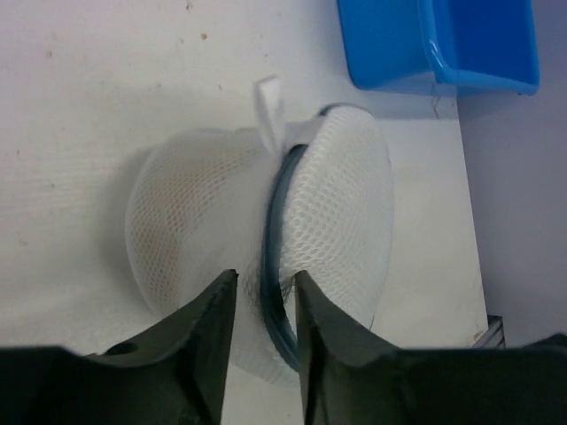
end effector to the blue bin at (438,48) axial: 10.6 inches
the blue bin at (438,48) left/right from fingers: 6.2 inches to the right
